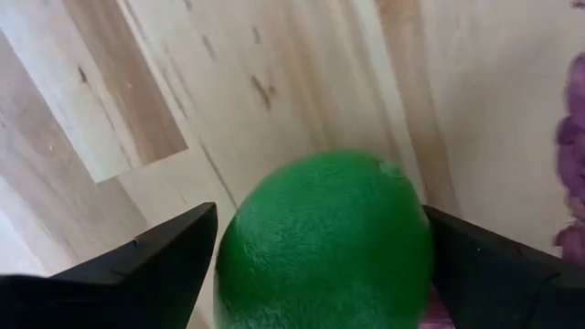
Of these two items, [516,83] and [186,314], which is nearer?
[186,314]

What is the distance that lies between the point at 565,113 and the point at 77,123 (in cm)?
20.6

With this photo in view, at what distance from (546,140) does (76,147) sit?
0.20m

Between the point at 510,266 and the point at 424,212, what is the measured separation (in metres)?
0.03

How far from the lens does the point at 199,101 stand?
0.12 metres

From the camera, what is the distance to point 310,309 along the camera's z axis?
0.248 ft

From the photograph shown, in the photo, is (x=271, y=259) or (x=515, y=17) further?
(x=515, y=17)

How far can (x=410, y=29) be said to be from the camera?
114mm

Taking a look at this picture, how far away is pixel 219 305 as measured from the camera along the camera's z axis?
0.09 m

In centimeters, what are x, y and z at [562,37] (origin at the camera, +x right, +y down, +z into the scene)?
(10.7, -5.2, 11.7)

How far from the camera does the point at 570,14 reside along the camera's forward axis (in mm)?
115

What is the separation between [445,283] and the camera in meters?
0.09

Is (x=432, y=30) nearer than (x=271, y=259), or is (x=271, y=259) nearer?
(x=271, y=259)

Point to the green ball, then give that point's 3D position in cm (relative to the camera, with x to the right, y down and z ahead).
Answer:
(325,242), at (0.8, 2.0, 7.8)

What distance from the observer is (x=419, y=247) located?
83 mm

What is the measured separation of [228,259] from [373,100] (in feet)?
0.27

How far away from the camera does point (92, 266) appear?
0.06 m

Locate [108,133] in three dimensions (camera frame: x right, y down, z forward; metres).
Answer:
(-0.077, -0.014, 0.121)
